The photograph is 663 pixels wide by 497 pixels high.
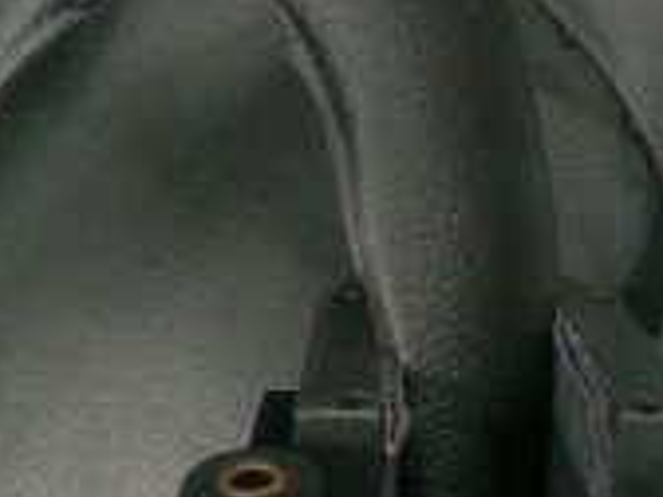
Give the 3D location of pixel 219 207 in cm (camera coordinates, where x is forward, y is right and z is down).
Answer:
(14.9, -1.9, -0.7)

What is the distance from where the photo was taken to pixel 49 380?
15.3 centimetres

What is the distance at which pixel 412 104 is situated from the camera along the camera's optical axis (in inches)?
3.38

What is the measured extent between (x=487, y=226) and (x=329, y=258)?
0.194 feet

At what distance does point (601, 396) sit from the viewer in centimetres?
7.4

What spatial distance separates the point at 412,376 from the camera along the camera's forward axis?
85mm

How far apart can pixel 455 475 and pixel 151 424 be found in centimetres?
7.3

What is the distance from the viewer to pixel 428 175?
0.086 metres

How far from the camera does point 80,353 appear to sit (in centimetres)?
15.1

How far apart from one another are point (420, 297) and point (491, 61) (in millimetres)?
25

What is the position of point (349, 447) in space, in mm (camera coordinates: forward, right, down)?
(73, 2, 17)

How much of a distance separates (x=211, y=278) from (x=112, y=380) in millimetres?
25

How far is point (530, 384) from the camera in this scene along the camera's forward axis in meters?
0.088

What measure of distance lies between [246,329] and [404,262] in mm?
63

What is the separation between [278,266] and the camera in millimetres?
145

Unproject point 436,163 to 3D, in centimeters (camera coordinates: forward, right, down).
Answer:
(8.6, 1.1, -0.8)

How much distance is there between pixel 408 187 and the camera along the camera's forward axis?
86mm

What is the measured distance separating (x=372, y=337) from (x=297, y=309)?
0.186ft
